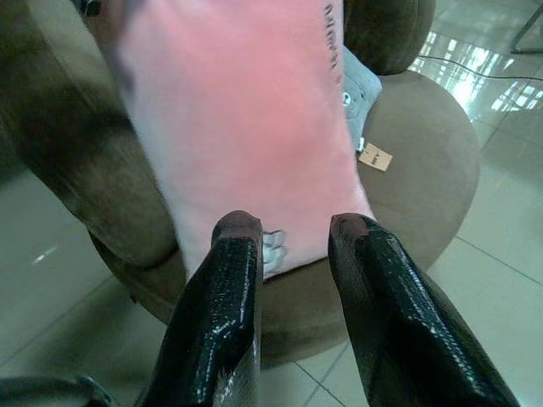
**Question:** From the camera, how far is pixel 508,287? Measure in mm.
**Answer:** 831 millimeters.

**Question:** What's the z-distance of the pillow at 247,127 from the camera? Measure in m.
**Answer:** 0.322 meters.

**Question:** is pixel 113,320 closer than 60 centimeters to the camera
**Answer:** Nope.

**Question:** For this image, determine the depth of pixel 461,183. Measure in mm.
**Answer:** 553 millimeters.

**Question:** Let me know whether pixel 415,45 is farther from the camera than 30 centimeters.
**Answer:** Yep.

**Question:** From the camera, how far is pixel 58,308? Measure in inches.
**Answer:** 33.2 inches.

